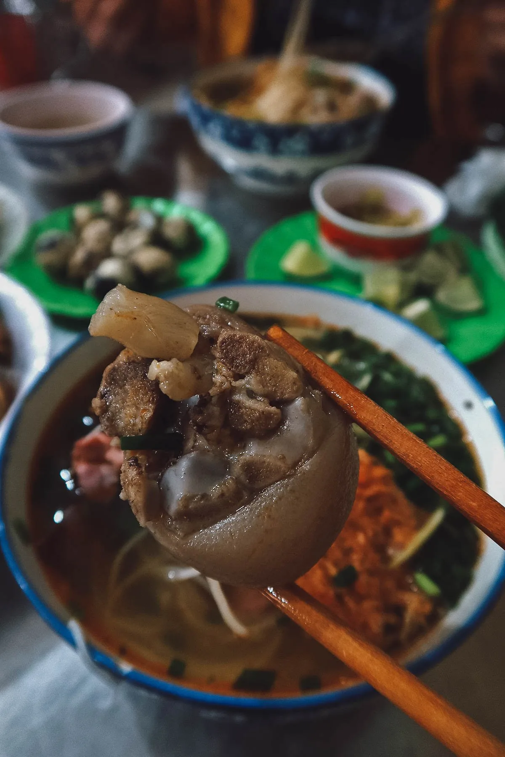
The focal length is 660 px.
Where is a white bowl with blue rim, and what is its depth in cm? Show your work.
Position in the image: (285, 141)
Endpoints: (197, 137), (381, 126)
Apparent size = √((381 - 197)² + (137 - 126)²) = 184 px
Physical size ≈ 15.9 cm
Distance from the camera = focal length × physical size / apparent size = 660 × 15.9 / 184 = 57.0 cm
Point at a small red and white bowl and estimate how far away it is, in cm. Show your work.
Position in the image: (371, 235)
Endpoints: (318, 219), (447, 211)
Apparent size = √((447 - 318)² + (219 - 211)²) = 129 px
Physical size ≈ 10.0 cm
Distance from the camera = focal length × physical size / apparent size = 660 × 10.0 / 129 = 51.2 cm
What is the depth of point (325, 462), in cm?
24.9
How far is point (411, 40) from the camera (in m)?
0.733
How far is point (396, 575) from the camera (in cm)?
33.0
